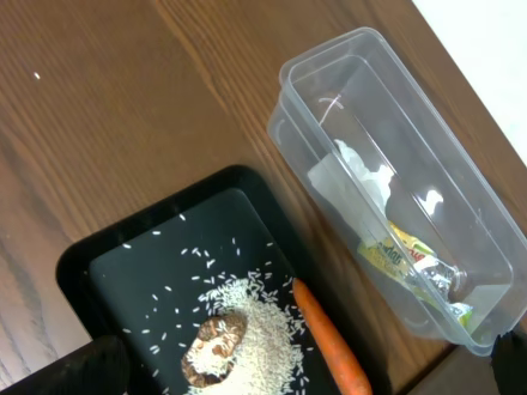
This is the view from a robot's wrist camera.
* **the black tray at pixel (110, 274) L/R of the gripper:** left
* **finger-to-carrot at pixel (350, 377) gap (cm):** 29.8
* **fingertip advance needed to reach the black tray (cm):** 21.1
